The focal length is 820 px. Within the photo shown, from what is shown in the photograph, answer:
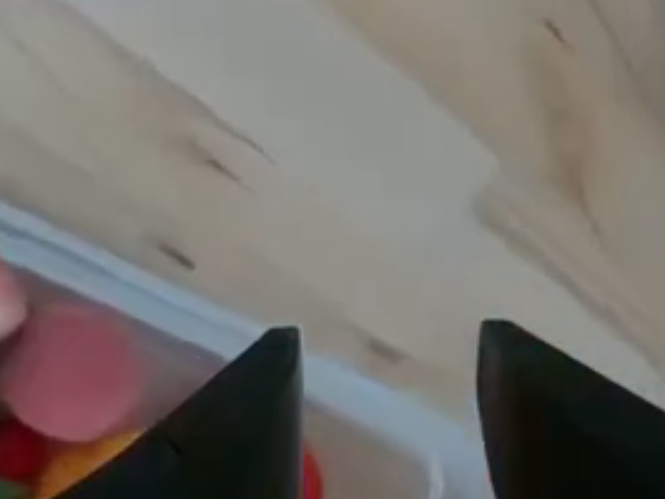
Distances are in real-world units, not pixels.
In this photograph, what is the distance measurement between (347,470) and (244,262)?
0.082m

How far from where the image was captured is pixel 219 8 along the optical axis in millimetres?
208

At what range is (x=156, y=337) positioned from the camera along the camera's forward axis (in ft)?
0.724

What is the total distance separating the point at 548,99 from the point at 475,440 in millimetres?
120

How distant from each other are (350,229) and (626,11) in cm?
12.5

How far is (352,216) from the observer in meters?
0.243

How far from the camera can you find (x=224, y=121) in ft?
0.709

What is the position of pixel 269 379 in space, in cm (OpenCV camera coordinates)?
(-0.7, 1.4, 8.7)

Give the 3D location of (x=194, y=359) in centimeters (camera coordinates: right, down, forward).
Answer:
(-3.9, 3.1, 22.8)

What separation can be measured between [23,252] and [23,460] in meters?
0.050

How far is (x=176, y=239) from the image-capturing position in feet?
0.714

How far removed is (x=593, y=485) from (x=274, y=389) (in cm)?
3.2

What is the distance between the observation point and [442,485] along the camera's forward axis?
0.943 ft

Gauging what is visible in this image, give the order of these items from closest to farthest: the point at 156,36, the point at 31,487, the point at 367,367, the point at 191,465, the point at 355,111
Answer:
the point at 191,465
the point at 31,487
the point at 156,36
the point at 355,111
the point at 367,367

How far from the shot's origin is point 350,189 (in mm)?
240

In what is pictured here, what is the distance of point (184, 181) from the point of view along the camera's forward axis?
21.5 centimetres

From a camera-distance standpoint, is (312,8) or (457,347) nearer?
(312,8)

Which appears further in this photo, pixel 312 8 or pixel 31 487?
pixel 312 8

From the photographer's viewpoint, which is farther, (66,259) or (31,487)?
(66,259)

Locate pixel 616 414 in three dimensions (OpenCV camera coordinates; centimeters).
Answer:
(2.7, 1.6, 7.8)

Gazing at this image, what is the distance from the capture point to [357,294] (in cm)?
25.0

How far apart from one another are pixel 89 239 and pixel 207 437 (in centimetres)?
14.5

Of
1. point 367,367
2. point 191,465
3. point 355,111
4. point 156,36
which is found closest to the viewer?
point 191,465
